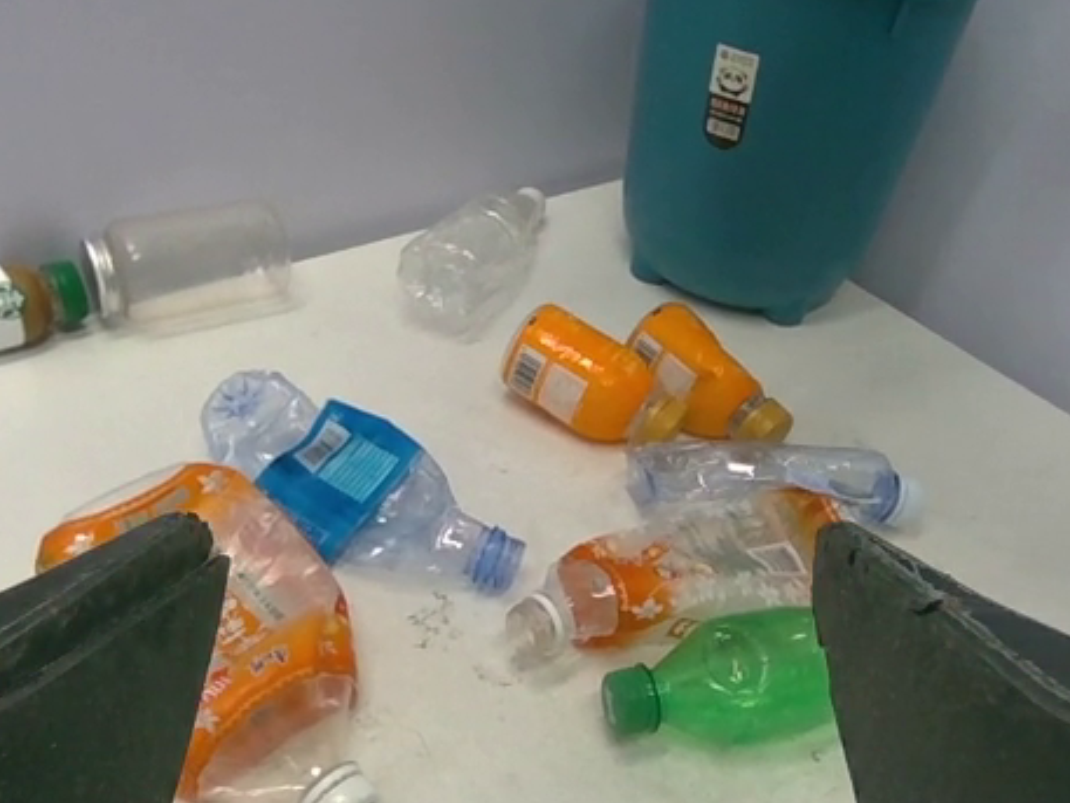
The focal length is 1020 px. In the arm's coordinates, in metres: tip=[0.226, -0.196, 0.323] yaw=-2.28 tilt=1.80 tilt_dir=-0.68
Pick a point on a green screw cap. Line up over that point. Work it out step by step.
Green screw cap: pixel (628, 696)
Where the gripper would land: below the picture
Offset right in the picture ≈ 0.083 m
Offset up in the picture ≈ 0.186 m
Picture right, in the arm's axes = (cos(yaw), sin(yaw)) = (cos(-2.28), sin(-2.28)) = (-0.651, -0.759)
Picture up, in the arm's axes = (-sin(yaw), cos(yaw)) = (0.759, -0.651)
Move = offset right · picture right + offset up · picture up = 0.083 · (-0.651, -0.759) + 0.186 · (0.759, -0.651) = (0.087, -0.184) m
Target = tip + move = (0.226, -0.196) + (0.087, -0.184) = (0.313, -0.380) m
Length of the move = √(0.087² + (-0.184)²) = 0.204 m
Lined up already (within 0.02 m)? 0.204 ≥ 0.02, so no
